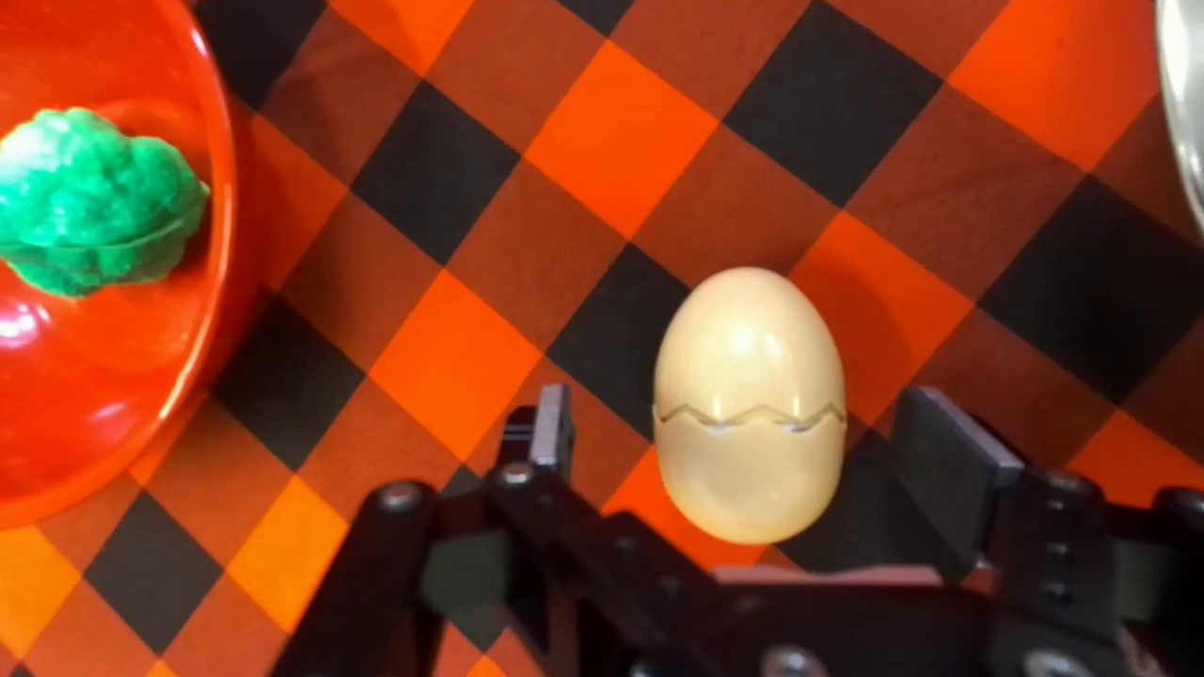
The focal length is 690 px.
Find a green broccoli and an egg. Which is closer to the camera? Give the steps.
Green broccoli: at (94, 202), depth ≈ 18.4 cm
Egg: at (749, 366), depth ≈ 15.1 cm
Compare the depths: 15.1 < 18.4
Closer to the camera: egg
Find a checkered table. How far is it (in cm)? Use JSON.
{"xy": [625, 142], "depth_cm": 19.9}
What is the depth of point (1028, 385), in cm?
17.8
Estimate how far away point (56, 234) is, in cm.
18.1
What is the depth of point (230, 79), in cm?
22.5
